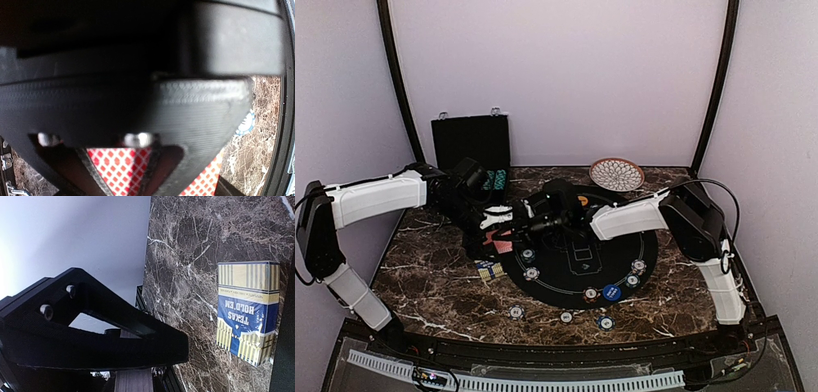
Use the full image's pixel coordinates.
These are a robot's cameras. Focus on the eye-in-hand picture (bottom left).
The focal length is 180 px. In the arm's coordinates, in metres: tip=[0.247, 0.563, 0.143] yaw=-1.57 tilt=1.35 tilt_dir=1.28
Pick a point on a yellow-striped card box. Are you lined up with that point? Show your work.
Yellow-striped card box: at (246, 312)
Going straight down, the gripper lands at: (133, 383)
Offset right in the picture ≈ -0.021 m, after correcting for the viewing angle (in raw pixels, the point is right of the landing spot)
Offset up in the picture ≈ 0.028 m
Picture right, in the arm's axes = (cos(yaw), sin(yaw)) = (cos(-1.57), sin(-1.57)) = (0.001, -1.000)
Picture up, in the arm's axes = (-sin(yaw), cos(yaw)) = (1.000, 0.001)
Move = offset right · picture right + offset up · picture up = -0.021 · (0.001, -1.000) + 0.028 · (1.000, 0.001) = (0.028, 0.021) m
Goal = tip + move = (0.247, 0.563) + (0.028, 0.021) = (0.275, 0.584) m
Distance to move = √(0.028² + 0.021²) = 0.035 m
Lined up (within 0.02 m)? 0.035 ≥ 0.02, so no
